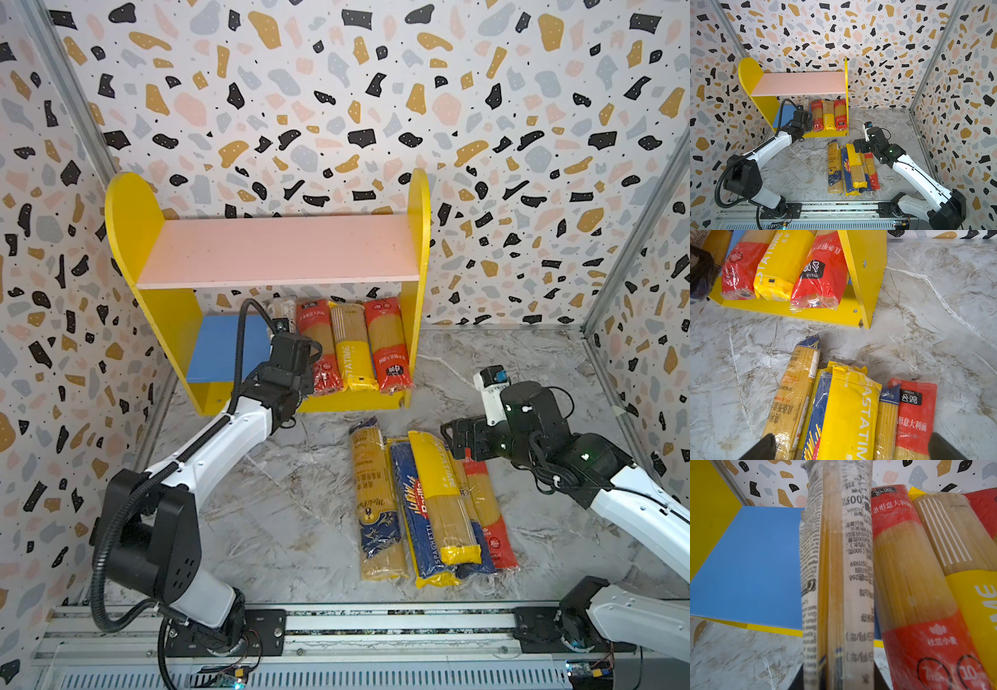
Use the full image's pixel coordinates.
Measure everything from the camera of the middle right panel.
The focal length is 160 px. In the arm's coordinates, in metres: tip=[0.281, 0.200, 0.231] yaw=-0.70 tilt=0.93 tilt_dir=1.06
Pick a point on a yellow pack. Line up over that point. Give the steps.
Yellow pack: at (845, 426)
Where the gripper would land: (877, 433)
Error right in the image ≈ -0.043 m
Error up in the image ≈ 0.009 m
Image right, in the arm's axes = (cos(yaw), sin(yaw)) = (cos(-0.70), sin(-0.70)) = (0.765, -0.644)
Image up, in the arm's axes = (-sin(yaw), cos(yaw)) = (0.644, 0.765)
Move = error right × image right + error up × image up = -0.043 × (0.765, -0.644) + 0.009 × (0.644, 0.765) = (-0.027, 0.035) m
New position = tip + move = (0.281, 0.200) + (-0.027, 0.035) = (0.254, 0.235) m
Length of the move = √((-0.027)² + 0.035²) = 0.044 m
Already lined up (within 0.02 m)? 0.044 ≥ 0.02, so no
